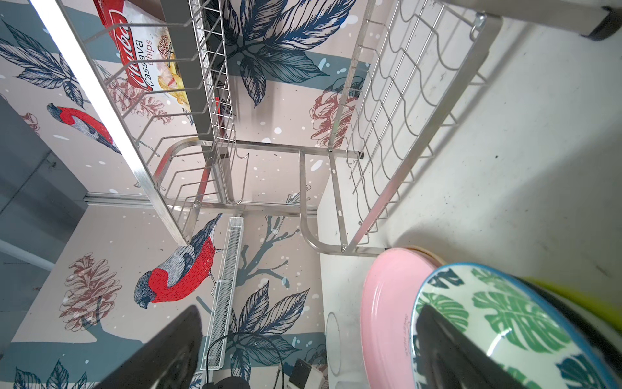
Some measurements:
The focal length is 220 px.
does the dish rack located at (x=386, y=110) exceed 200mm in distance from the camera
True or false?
true
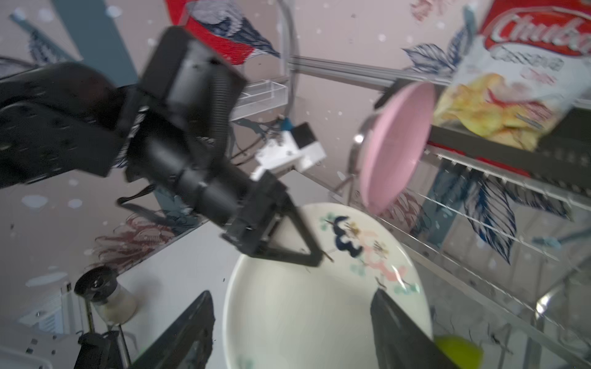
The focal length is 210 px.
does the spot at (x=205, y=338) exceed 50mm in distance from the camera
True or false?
true
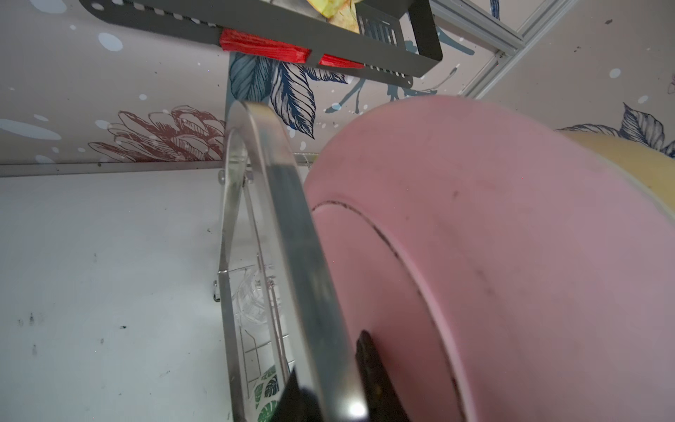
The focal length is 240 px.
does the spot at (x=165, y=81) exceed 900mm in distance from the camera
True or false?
false
